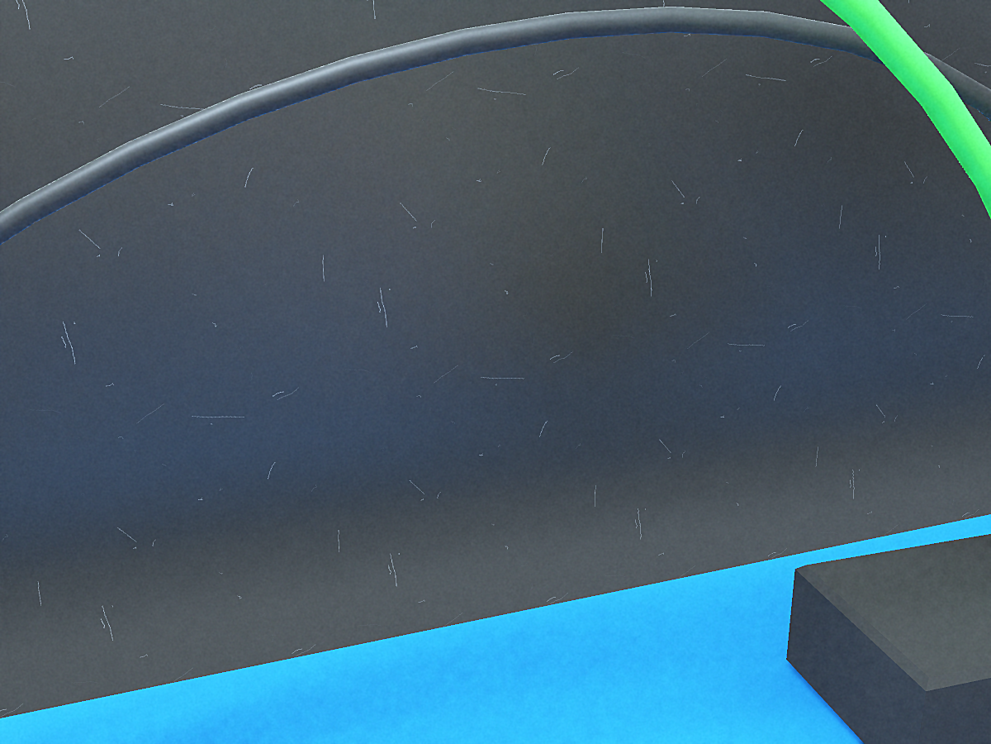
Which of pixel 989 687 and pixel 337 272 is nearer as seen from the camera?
pixel 989 687

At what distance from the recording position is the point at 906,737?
28.2cm

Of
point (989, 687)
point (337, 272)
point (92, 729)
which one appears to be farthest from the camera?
point (337, 272)

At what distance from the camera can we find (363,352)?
376 mm

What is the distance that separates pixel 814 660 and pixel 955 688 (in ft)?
0.162

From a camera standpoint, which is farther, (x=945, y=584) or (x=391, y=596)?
(x=391, y=596)

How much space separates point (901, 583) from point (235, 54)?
0.760 ft

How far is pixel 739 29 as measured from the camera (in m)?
0.235

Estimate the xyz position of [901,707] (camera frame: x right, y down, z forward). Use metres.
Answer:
(0.096, 0.080, 0.282)

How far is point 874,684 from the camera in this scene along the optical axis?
11.52 inches

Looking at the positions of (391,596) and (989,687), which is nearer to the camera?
(989,687)

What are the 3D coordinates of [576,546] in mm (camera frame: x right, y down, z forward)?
(29, 63, 431)

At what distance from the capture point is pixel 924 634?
0.290 meters

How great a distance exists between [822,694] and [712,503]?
5.27 inches

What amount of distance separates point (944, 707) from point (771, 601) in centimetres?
9.3

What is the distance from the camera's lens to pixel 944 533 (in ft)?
1.337

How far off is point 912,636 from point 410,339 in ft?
0.573

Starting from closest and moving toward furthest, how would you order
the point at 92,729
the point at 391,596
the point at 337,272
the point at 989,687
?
the point at 989,687, the point at 92,729, the point at 337,272, the point at 391,596

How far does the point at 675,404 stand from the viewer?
42.5 cm

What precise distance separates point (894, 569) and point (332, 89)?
0.651 ft

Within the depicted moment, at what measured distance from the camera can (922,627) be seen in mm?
294

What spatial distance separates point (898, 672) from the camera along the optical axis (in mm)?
282

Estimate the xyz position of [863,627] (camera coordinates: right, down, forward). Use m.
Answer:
(0.092, 0.064, 0.296)
